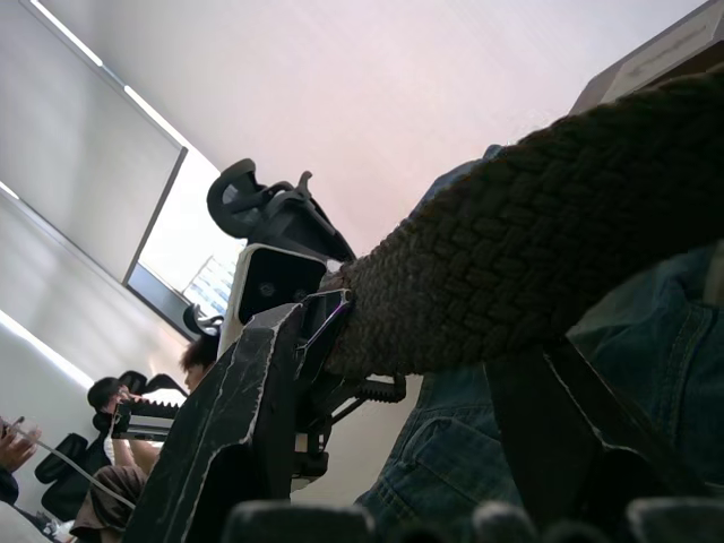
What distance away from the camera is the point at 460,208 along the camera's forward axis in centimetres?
7.4

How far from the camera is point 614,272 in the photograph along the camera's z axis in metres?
0.072

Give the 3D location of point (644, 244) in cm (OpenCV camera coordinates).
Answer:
(4.5, -0.4, 7.1)

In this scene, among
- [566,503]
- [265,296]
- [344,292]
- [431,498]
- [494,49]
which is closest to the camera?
[566,503]

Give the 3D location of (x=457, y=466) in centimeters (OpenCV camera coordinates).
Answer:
(6.9, 14.7, 32.8)

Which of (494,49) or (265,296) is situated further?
(494,49)

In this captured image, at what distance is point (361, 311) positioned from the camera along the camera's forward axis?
101 mm

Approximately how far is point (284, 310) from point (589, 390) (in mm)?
60

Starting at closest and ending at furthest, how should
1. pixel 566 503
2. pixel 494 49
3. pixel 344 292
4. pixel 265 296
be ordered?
pixel 566 503, pixel 344 292, pixel 265 296, pixel 494 49

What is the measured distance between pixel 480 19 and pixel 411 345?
34.77 inches

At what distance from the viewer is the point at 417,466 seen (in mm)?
357

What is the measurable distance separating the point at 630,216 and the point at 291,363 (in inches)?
2.52

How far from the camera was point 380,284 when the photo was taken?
91 mm

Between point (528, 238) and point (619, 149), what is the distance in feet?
0.060

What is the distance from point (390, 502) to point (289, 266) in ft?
0.752

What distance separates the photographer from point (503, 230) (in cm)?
7.1

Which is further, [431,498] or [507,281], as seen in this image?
[431,498]

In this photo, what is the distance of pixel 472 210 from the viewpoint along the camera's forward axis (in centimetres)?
7.3

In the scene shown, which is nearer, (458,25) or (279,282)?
(279,282)

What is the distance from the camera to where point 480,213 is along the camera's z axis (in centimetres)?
7.3

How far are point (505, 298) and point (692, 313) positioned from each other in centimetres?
24.1

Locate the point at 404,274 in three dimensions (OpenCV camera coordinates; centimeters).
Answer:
(0.8, 0.1, 8.3)

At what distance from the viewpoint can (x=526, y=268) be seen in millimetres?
71
